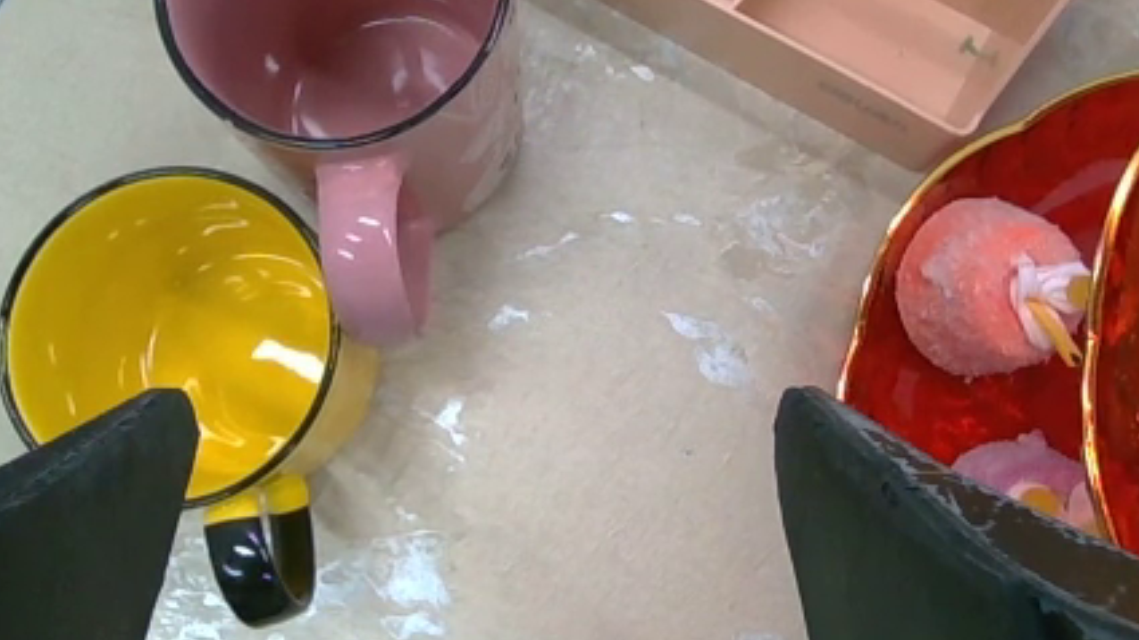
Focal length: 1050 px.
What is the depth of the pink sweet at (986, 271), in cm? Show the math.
True span ≈ 5.6 cm
Opposite edges: (954, 374), (1008, 203)
Span in the image = √((1008 - 954)² + (374 - 203)²) = 179 px
Depth = focal length × true span / span in the image = 1050 × 5.6 / 179 = 32.8 cm
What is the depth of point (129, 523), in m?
0.12
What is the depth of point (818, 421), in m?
0.13
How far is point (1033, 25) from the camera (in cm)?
31.4
